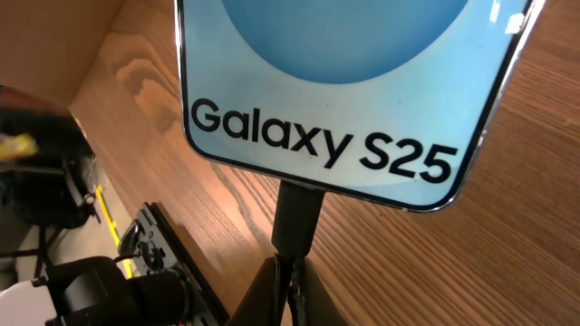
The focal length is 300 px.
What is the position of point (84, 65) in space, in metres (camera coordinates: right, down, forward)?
(-0.433, -0.206, 0.622)

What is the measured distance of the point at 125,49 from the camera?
57.2cm

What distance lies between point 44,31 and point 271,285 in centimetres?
71.2

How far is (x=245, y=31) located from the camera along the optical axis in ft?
0.207

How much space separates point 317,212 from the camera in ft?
0.279

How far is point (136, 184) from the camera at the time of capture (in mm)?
483

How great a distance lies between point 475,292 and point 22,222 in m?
2.637

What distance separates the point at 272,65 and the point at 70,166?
251.1 centimetres

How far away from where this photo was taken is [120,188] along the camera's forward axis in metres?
0.504

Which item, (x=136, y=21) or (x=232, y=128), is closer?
(x=232, y=128)

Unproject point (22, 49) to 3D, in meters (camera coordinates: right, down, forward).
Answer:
(-0.490, -0.208, 0.539)

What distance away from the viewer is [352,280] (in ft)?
0.940

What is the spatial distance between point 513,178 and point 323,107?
0.247 meters

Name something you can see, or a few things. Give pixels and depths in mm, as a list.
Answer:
- charger (297, 217): 85 mm

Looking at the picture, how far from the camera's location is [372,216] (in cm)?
28.7

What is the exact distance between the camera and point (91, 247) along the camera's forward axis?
1874 mm

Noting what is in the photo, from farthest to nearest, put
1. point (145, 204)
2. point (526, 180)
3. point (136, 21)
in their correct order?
point (136, 21) > point (145, 204) > point (526, 180)

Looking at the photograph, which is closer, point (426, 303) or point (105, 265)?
point (426, 303)
